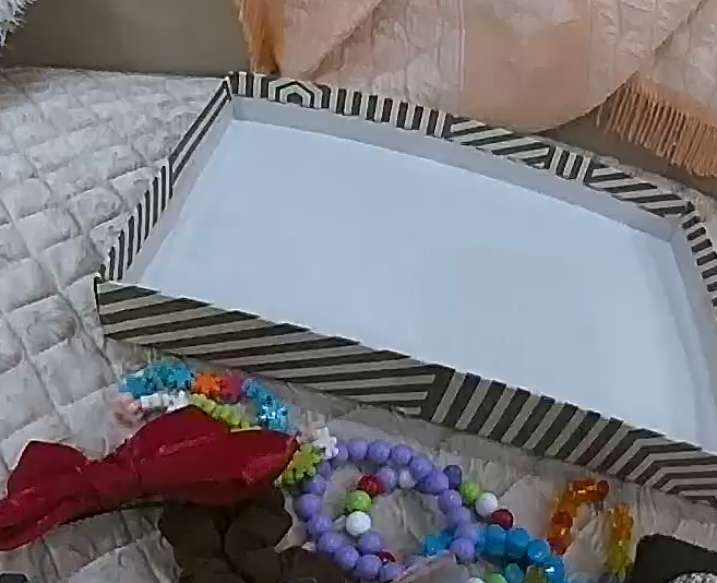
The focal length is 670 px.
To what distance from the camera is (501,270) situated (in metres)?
0.380

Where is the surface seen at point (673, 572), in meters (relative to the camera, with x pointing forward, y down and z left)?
(0.231, 0.098, -0.132)

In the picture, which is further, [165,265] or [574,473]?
[165,265]

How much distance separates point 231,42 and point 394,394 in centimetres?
37.7

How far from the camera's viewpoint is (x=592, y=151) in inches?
21.22

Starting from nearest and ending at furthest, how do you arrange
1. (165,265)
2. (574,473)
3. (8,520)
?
1. (8,520)
2. (574,473)
3. (165,265)

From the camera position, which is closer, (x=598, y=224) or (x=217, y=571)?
(x=217, y=571)

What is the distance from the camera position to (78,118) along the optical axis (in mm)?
445

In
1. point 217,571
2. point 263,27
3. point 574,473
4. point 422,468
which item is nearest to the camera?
point 217,571

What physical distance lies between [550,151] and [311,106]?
0.161 m

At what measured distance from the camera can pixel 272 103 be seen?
444mm

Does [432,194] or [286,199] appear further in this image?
[432,194]

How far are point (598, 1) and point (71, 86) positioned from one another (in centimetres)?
41.2

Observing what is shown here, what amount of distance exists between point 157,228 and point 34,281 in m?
0.069

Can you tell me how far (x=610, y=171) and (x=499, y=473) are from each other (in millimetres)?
255

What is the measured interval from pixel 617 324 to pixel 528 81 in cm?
21.3

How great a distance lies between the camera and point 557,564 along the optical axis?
228 mm

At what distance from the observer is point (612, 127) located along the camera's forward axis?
1.698 ft

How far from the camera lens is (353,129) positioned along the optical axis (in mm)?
450

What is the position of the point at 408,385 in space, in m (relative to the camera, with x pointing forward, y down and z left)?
(0.274, 0.037, -0.021)

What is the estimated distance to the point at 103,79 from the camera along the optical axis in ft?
1.719

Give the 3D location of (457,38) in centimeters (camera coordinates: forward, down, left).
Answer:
(49.2, -19.3, -8.5)

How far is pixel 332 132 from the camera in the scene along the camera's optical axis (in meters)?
0.452
